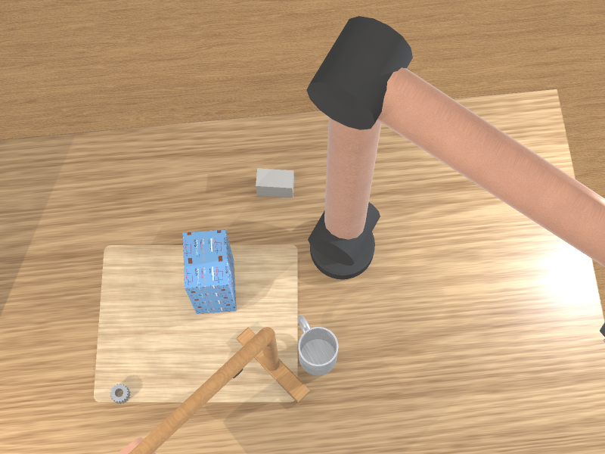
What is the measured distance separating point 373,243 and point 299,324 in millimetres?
202

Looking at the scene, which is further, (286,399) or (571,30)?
(571,30)

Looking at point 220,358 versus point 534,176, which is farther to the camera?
point 220,358

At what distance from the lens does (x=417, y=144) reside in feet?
3.748

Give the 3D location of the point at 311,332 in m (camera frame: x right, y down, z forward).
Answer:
(0.016, 0.184, 1.661)

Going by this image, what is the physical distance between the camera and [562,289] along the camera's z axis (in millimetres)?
1750

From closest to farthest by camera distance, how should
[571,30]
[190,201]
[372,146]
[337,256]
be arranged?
[372,146], [337,256], [190,201], [571,30]

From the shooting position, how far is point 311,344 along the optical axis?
1.716m

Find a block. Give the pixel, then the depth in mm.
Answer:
(274,182), 1769 mm

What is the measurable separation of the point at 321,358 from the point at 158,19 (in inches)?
62.93

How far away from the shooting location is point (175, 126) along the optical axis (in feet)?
6.114

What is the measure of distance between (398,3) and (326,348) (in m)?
1.571

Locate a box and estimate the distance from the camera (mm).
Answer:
(209,271), 1580 mm

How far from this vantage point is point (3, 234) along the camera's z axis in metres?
1.793

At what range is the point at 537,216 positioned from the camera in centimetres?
115.4

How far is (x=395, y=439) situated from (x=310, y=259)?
0.358 m

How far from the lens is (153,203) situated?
5.943 ft

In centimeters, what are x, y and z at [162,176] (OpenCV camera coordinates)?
(-26.7, -9.6, 182.9)

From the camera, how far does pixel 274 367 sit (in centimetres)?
166.5
